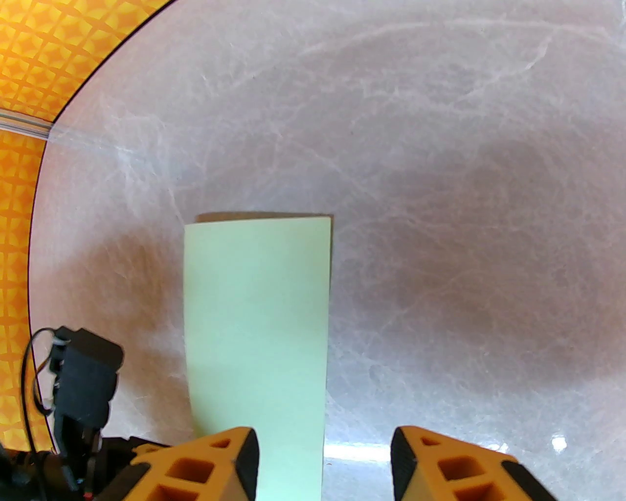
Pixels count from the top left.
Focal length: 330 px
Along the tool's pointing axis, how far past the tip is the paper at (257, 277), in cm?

About 10.5cm

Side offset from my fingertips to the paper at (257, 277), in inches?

Left: 1.4in

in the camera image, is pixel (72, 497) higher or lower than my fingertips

Lower

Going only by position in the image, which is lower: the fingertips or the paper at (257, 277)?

The fingertips

